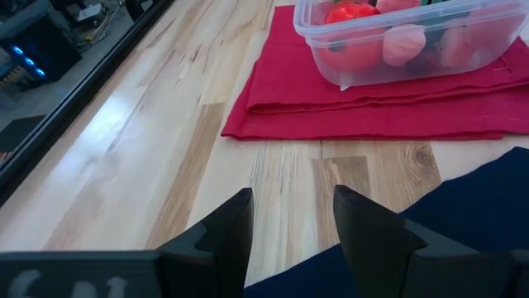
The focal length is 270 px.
For the TCP to reach the tupperware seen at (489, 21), what translation is needed in the TCP frame, in centimetres? Return JSON. Use signs: + is right and down and forward.
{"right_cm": 13.4, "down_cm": -7.6, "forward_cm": 9.5}

